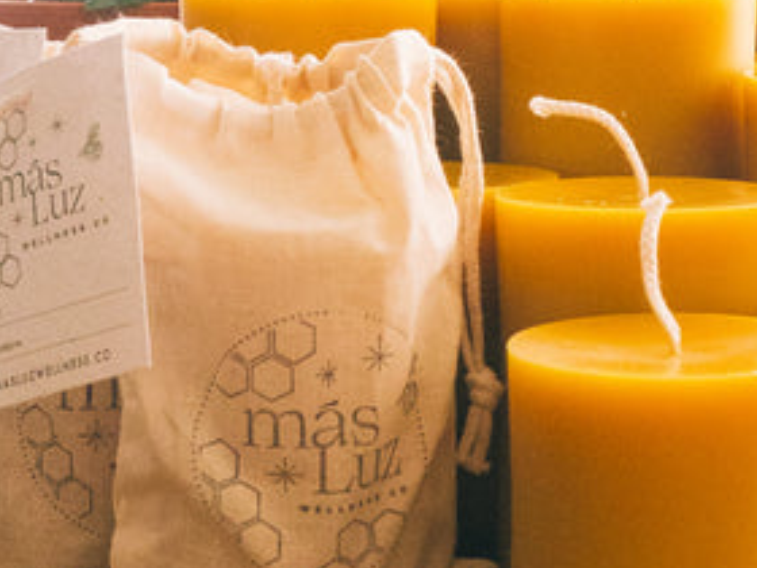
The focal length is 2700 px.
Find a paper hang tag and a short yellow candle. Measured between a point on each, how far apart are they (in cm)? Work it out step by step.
Paper hang tag: at (44, 231), depth ≈ 63.6 cm
Short yellow candle: at (674, 512), depth ≈ 61.4 cm
Difference across the image ≈ 16.1 cm
Depth difference = 63.6 - 61.4 = 2.2 cm
Total distance = sqrt(difference across the image^2 + depth difference^2) = sqrt(16.1^2 + 2.2^2) = 16.2 cm
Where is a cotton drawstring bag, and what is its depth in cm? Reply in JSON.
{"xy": [293, 352], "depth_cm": 64.9}
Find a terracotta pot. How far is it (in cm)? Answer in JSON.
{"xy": [47, 12], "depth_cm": 89.5}
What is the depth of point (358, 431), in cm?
65.6
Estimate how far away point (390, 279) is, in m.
0.655
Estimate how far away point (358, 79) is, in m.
0.659
